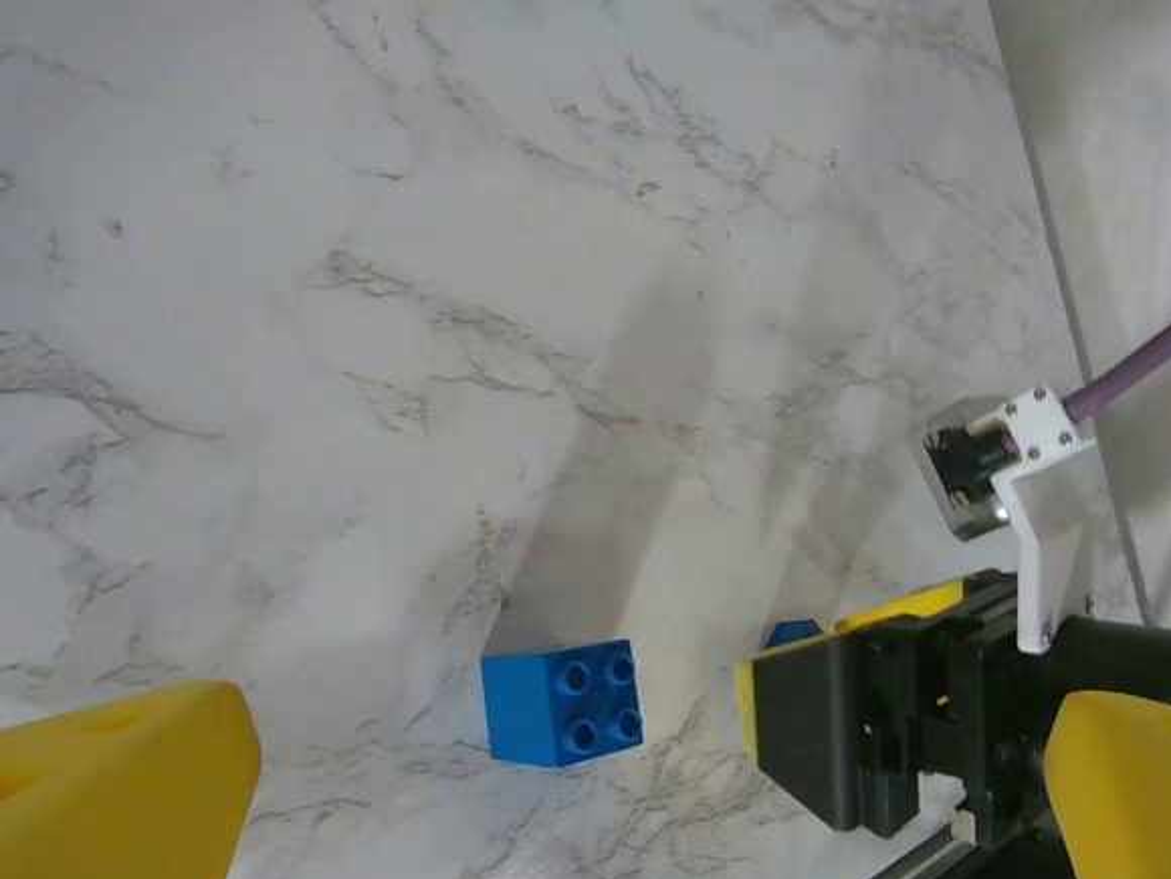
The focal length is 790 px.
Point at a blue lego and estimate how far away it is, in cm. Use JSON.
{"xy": [562, 708], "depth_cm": 22.1}
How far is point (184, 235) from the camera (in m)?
0.22
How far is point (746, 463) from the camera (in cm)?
34.4
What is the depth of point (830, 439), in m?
0.39
